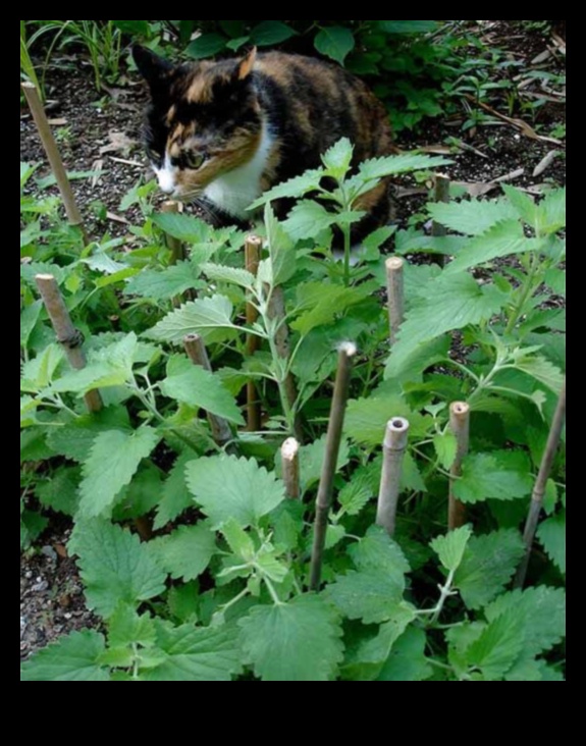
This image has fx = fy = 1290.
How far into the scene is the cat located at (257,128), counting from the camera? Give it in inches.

58.4

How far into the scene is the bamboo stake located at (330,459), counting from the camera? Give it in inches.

35.2

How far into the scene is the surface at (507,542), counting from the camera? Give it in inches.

39.6

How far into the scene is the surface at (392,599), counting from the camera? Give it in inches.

38.5

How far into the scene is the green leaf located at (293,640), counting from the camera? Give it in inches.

36.9

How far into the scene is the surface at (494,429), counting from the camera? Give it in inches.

43.1

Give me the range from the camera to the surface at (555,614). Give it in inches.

38.2

